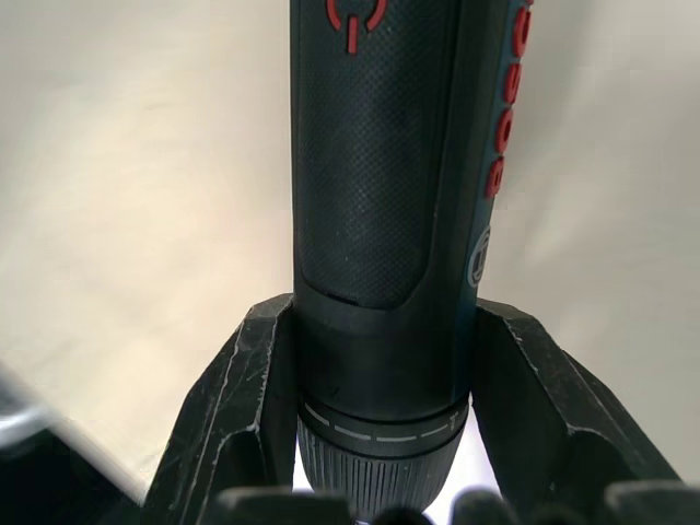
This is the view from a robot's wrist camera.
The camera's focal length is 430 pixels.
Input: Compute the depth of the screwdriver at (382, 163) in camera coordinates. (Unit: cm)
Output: 6.3
